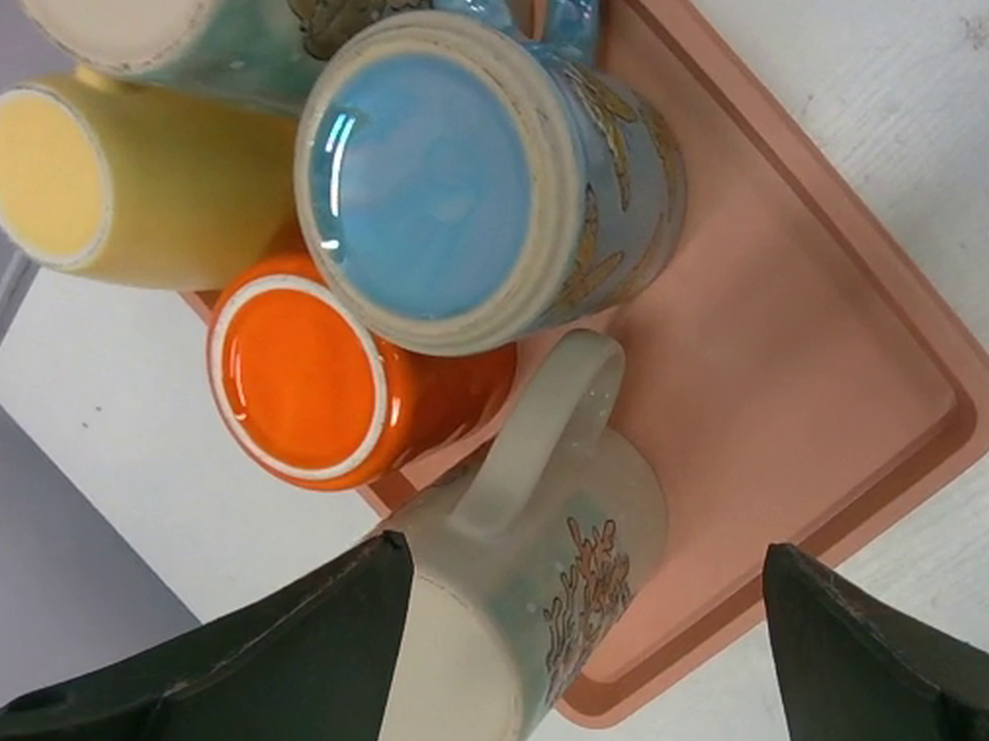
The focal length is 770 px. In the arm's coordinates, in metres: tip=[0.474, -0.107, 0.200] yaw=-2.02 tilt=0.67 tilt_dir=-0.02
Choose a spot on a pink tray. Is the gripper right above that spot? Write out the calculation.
Pink tray: at (810, 392)
Where the gripper would land: (735, 402)
Gap right in the image ~ 0.028 m
Gap up in the image ~ 0.006 m
Image right, in the arm's axes = (cos(yaw), sin(yaw)) = (cos(-2.02), sin(-2.02)) = (-0.434, -0.901)
Image up, in the arm's axes = (-sin(yaw), cos(yaw)) = (0.901, -0.434)
Move = gap right * image right + gap up * image up = 0.028 * (-0.434, -0.901) + 0.006 * (0.901, -0.434) = (-0.007, -0.028) m
New position = tip + move = (0.474, -0.107) + (-0.007, -0.028) = (0.467, -0.135) m
Distance to move = sqrt((-0.007)**2 + (-0.028)**2) = 0.029 m
Lined up (within 0.02 m)? 0.029 >= 0.02, so no
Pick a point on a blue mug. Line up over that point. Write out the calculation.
Blue mug: at (491, 188)
Where the gripper would land: (735, 402)
Gap right in the image ~ -0.041 m
Gap up in the image ~ 0.072 m
Image right, in the arm's axes = (cos(yaw), sin(yaw)) = (cos(-2.02), sin(-2.02)) = (-0.434, -0.901)
Image up, in the arm's axes = (-sin(yaw), cos(yaw)) = (0.901, -0.434)
Move = gap right * image right + gap up * image up = -0.041 * (-0.434, -0.901) + 0.072 * (0.901, -0.434) = (0.083, 0.006) m
New position = tip + move = (0.474, -0.107) + (0.083, 0.006) = (0.557, -0.101) m
Distance to move = sqrt(0.083**2 + 0.006**2) = 0.083 m
Lined up already (within 0.02 m)? 0.083 >= 0.02, so no
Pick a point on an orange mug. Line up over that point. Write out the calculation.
Orange mug: at (323, 401)
Where the gripper would land: (735, 402)
Gap right in the image ~ -0.123 m
Gap up in the image ~ 0.008 m
Image right, in the arm's axes = (cos(yaw), sin(yaw)) = (cos(-2.02), sin(-2.02)) = (-0.434, -0.901)
Image up, in the arm's axes = (-sin(yaw), cos(yaw)) = (0.901, -0.434)
Move = gap right * image right + gap up * image up = -0.123 * (-0.434, -0.901) + 0.008 * (0.901, -0.434) = (0.061, 0.107) m
New position = tip + move = (0.474, -0.107) + (0.061, 0.107) = (0.535, 0.000) m
Distance to move = sqrt(0.061**2 + 0.107**2) = 0.123 m
Lined up already (within 0.02 m)? 0.123 >= 0.02, so no
